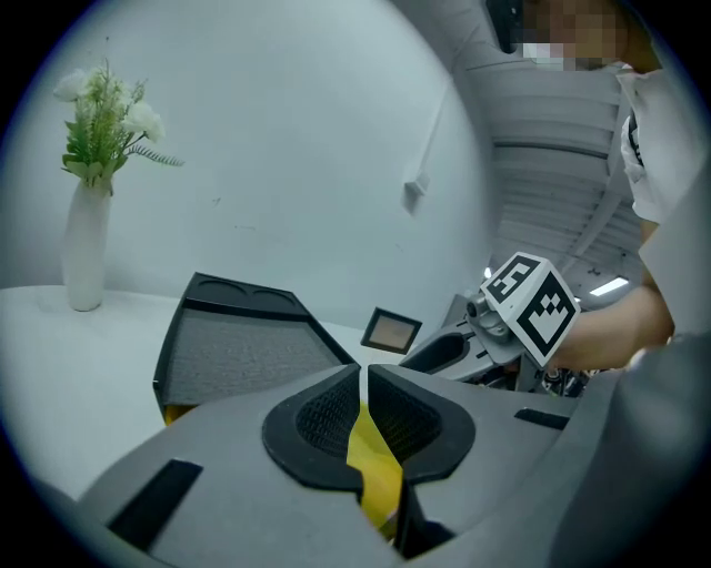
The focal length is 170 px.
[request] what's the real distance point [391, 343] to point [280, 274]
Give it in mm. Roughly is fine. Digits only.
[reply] 352
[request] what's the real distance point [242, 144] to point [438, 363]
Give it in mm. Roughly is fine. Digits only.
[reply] 523
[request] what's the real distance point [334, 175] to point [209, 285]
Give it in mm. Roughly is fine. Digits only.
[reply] 385
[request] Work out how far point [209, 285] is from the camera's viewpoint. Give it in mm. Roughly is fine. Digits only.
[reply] 222
